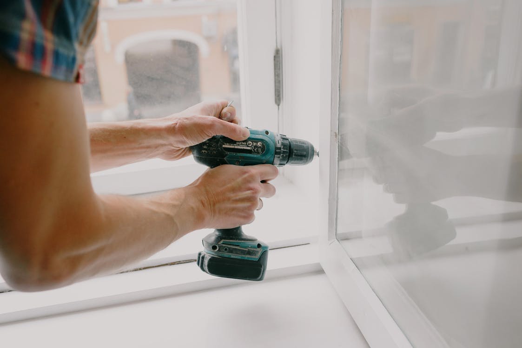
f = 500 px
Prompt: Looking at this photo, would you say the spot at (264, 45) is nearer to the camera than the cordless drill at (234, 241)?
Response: No

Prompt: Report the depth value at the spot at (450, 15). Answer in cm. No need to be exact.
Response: 51 centimetres

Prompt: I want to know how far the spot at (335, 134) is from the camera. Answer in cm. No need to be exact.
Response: 75 centimetres

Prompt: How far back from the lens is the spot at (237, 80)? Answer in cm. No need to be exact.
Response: 107 centimetres

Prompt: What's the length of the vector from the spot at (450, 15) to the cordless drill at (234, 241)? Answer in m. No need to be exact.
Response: 0.44 metres

